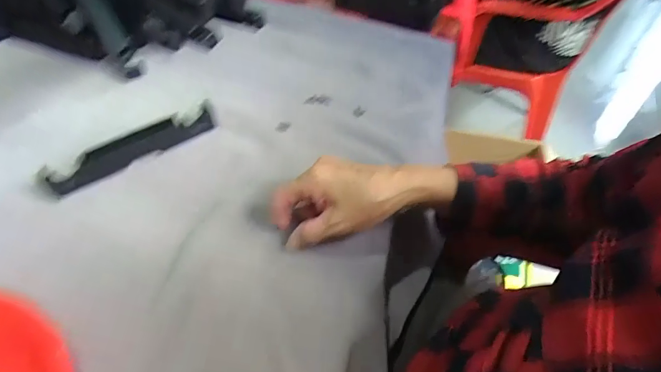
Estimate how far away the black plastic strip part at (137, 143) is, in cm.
44.2
